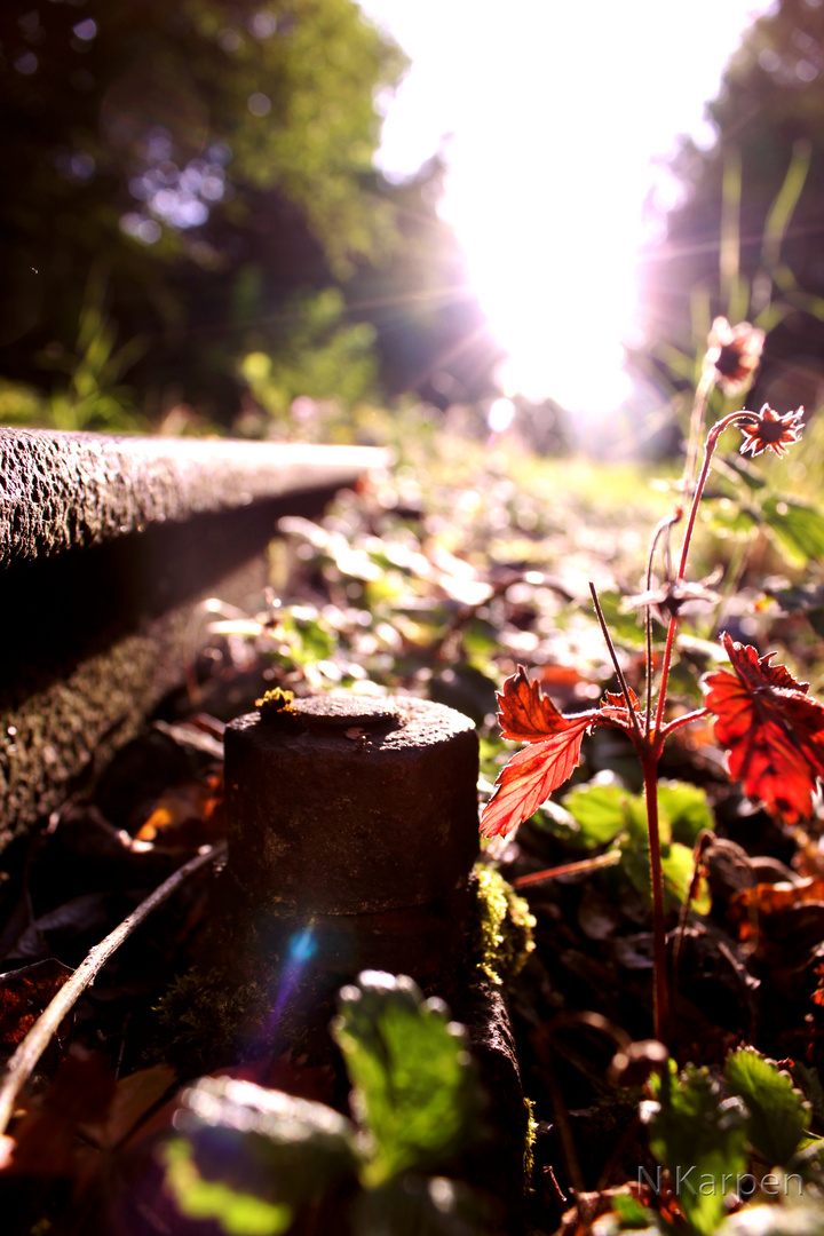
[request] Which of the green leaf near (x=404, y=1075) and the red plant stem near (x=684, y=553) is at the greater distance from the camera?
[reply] The red plant stem is further away.
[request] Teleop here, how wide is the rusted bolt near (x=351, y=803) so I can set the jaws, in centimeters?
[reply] 4.0 centimeters wide.
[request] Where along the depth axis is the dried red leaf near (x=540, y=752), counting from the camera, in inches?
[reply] Its depth is about 5.7 inches.
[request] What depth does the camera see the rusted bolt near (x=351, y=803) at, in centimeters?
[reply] Somewhere near 15.2 centimeters.
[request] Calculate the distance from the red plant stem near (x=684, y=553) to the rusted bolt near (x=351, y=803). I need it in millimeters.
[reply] Approximately 72 millimeters.
